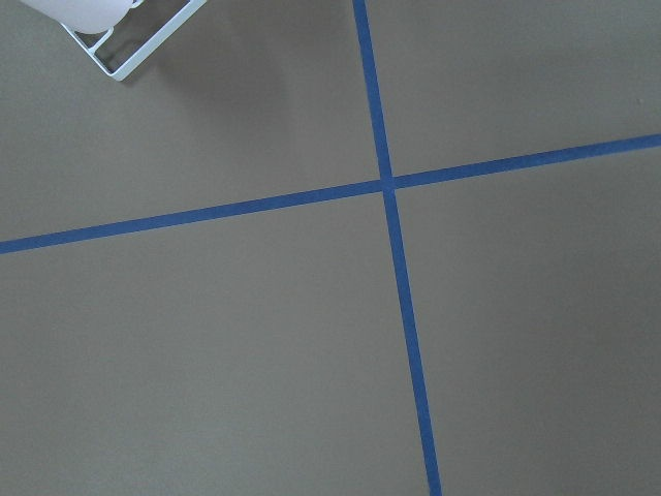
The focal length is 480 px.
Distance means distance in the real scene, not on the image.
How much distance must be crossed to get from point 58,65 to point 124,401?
28.7 cm

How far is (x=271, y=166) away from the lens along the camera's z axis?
39.4 cm

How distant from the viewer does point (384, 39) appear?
0.385 metres

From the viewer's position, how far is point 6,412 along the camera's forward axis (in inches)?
16.25

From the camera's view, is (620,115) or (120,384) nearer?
(620,115)

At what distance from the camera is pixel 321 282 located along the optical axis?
39.5 cm

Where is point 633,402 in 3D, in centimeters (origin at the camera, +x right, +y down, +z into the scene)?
(24.4, 12.2, 38.6)

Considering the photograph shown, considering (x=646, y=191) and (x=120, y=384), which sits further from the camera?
(x=120, y=384)

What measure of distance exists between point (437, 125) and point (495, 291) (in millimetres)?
142

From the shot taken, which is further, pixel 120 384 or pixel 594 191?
pixel 120 384

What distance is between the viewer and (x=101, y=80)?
15.65 inches

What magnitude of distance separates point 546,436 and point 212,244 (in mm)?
316

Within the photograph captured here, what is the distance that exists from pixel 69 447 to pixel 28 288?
141 mm

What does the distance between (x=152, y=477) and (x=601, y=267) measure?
411 millimetres

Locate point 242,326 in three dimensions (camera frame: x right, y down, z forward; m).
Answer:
(-0.074, 0.063, 0.400)

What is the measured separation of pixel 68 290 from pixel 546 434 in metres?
0.414

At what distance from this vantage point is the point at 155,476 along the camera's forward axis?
0.408 metres

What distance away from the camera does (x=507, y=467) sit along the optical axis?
393 millimetres

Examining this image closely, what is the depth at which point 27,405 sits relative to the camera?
0.411 m

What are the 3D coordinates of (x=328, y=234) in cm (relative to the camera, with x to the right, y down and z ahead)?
(-0.2, -1.4, 39.3)

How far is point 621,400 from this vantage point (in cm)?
38.6
